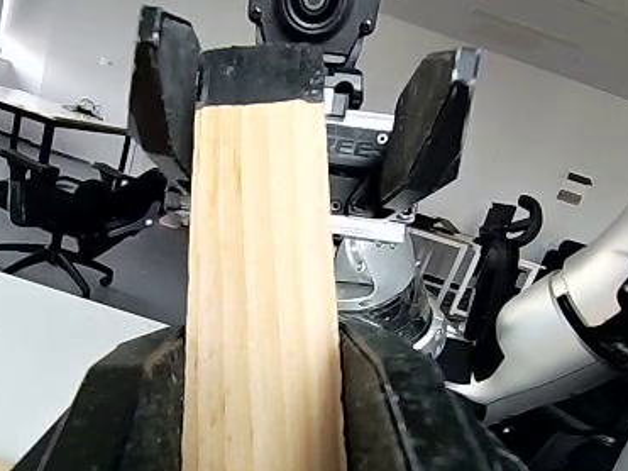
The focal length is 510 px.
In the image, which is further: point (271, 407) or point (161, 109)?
point (161, 109)

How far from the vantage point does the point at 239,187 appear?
0.105m

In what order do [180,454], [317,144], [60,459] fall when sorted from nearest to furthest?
[60,459], [180,454], [317,144]

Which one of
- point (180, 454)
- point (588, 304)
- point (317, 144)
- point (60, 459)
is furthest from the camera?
point (588, 304)

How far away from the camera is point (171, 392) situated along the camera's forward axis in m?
0.077

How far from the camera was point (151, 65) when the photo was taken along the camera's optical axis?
4.56 inches

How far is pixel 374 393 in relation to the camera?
71 mm

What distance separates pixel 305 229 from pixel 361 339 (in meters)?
0.026

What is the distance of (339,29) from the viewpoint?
207 mm

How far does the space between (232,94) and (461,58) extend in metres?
0.057

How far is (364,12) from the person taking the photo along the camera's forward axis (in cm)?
20.7

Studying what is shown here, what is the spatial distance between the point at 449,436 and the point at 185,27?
4.21 inches

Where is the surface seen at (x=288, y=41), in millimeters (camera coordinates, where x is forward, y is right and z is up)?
(206, -11, 73)

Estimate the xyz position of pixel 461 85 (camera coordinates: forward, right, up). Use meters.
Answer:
(0.135, 0.034, 0.035)

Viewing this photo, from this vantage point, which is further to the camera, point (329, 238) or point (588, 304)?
point (588, 304)

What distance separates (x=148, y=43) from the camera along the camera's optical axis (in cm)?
11.4

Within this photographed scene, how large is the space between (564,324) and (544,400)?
54 millimetres

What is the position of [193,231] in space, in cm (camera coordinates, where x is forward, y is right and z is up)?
(10.0, -2.4, 0.1)

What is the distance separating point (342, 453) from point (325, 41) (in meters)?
0.165

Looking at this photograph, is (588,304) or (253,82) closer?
(253,82)

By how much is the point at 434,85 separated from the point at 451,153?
0.018 m

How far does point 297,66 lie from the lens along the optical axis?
0.123m

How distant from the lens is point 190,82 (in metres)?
0.130
